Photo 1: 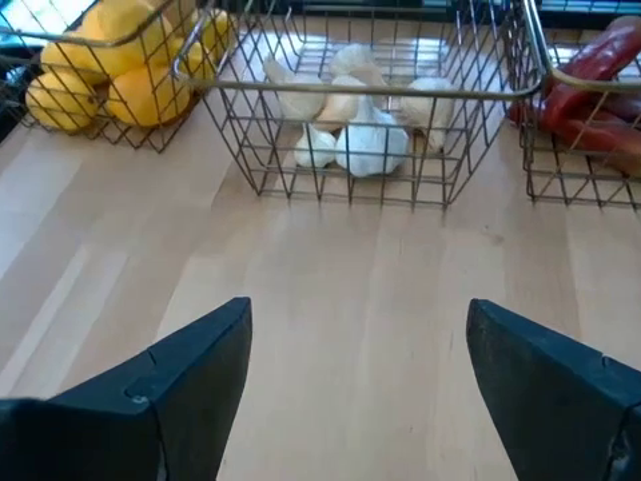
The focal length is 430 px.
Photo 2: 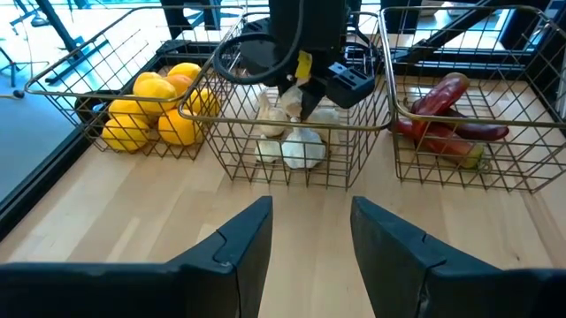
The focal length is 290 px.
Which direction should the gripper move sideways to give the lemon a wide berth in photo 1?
right
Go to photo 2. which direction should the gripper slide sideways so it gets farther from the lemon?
right
